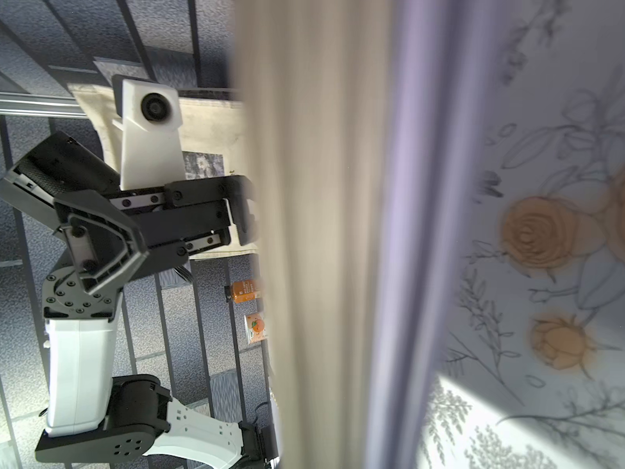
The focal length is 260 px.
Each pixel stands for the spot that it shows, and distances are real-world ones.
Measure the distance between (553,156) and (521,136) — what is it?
0.55 inches

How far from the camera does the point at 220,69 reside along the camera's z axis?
1.862 feet

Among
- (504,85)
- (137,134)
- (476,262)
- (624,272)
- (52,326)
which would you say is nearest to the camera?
(624,272)

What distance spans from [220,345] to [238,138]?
2.043 ft

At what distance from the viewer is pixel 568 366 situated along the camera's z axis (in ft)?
0.29

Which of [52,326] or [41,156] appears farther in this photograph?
[52,326]

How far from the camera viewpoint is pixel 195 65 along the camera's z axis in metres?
0.55

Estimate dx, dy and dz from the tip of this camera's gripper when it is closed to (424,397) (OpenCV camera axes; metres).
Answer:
(0.040, 0.017, 0.018)

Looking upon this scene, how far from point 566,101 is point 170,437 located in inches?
23.04

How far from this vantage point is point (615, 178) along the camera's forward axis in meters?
0.07

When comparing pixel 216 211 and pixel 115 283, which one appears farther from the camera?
pixel 216 211

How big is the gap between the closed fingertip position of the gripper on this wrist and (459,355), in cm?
8.1

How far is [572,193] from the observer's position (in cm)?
8.2

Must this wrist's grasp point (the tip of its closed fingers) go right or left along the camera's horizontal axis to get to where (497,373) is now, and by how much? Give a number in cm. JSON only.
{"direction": "right", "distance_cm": 7.7}

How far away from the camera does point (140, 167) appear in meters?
0.23

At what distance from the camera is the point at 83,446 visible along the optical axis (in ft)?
1.19

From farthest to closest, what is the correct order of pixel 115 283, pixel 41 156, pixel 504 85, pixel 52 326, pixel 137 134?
1. pixel 52 326
2. pixel 41 156
3. pixel 137 134
4. pixel 115 283
5. pixel 504 85

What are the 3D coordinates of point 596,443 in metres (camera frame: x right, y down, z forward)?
(0.100, 0.069, 0.082)

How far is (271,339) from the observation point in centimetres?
11.3

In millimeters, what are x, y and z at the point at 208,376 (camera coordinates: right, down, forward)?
(-323, 421, 863)

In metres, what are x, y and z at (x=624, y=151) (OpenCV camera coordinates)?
(0.093, -0.023, 0.069)

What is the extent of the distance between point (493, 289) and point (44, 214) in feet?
1.19

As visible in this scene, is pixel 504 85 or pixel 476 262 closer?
pixel 504 85

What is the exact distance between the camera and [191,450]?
0.47 meters

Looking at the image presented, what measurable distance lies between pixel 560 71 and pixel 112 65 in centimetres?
71.4

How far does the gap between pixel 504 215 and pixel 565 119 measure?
0.123 feet

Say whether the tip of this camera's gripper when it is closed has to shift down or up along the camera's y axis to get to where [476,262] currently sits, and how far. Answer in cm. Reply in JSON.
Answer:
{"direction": "up", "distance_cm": 3.9}
